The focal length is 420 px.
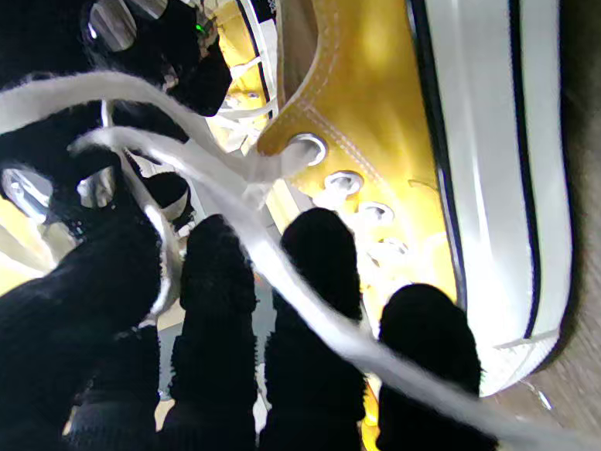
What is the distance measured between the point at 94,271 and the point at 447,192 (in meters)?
0.090

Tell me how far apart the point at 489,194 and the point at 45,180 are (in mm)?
114

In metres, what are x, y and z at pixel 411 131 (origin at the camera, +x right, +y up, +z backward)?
(0.027, 0.024, -0.116)

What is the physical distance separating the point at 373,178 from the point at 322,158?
0.016 metres

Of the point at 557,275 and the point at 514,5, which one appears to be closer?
the point at 514,5

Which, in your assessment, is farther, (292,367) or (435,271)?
(435,271)

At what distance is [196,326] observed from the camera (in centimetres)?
10.8

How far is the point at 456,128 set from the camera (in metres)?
0.110

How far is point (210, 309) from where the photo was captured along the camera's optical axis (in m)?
0.109

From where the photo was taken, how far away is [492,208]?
4.79 inches

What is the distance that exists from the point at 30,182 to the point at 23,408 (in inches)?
2.43

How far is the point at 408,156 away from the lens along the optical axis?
0.399 feet

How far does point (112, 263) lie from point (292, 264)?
0.148 feet

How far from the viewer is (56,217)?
4.04 inches

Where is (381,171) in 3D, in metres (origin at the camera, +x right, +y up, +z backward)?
(0.022, 0.015, -0.128)

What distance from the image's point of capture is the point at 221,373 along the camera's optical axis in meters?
0.106

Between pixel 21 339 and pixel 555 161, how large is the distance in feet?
0.417

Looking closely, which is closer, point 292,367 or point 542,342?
point 292,367

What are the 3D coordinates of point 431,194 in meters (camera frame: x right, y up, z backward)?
(0.035, 0.008, -0.126)

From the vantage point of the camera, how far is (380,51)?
10.5 cm

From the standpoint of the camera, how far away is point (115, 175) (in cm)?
10.5
